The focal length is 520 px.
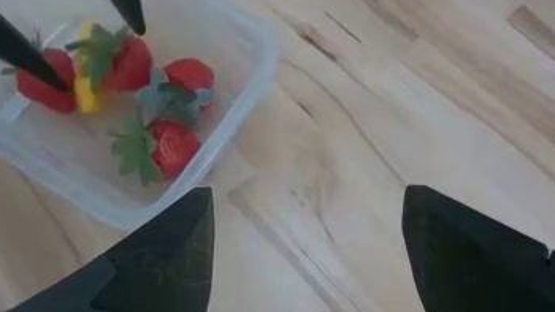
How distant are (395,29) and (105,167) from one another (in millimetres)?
190

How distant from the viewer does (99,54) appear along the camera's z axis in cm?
27.5

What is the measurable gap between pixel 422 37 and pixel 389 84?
0.041 metres

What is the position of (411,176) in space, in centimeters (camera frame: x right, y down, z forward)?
(7.1, 1.0, 27.7)

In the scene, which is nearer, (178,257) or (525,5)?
(178,257)

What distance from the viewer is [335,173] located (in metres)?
0.278

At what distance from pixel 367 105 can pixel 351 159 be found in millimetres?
35

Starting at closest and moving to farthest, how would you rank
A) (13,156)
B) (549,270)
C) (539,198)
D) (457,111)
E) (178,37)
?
(549,270) → (13,156) → (539,198) → (457,111) → (178,37)

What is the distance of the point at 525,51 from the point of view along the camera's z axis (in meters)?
0.307

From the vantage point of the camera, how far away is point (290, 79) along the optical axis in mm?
301

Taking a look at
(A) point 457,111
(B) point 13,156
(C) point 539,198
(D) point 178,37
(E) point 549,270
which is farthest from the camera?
(D) point 178,37

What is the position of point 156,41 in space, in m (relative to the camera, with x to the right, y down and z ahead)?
(-0.075, -0.071, 0.313)

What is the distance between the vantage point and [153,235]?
0.267 feet

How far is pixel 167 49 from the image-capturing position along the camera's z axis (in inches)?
12.19

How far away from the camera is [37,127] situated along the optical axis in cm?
28.8

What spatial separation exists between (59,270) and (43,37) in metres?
0.147

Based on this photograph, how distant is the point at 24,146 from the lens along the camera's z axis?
0.932ft

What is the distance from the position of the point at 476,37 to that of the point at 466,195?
10.3 cm

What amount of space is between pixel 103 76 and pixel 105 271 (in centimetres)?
22.6

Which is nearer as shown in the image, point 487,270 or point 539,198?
point 487,270

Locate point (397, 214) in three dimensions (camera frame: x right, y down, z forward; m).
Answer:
(0.061, 0.030, 0.268)

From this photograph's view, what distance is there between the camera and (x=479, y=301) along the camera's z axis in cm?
7.8

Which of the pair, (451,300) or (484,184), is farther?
(484,184)
